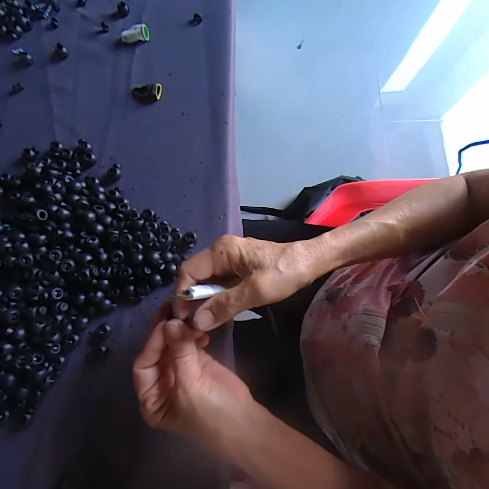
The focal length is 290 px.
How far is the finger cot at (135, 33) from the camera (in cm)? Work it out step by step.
Endpoints: (120, 36), (149, 32)
Physical span ≈ 3.9 cm
Span in the image = √((149 - 120)² + (36 - 32)²) = 29 px
Distance = focal length × physical span / span in the image = 290 × 3.9 / 29 = 39.0 cm
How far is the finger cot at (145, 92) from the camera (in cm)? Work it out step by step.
Endpoints: (132, 95), (162, 91)
Physical span ≈ 4.0 cm
Span in the image = √((162 - 132)² + (95 - 91)²) = 30 px
Distance = focal length × physical span / span in the image = 290 × 4.0 / 30 = 38.7 cm
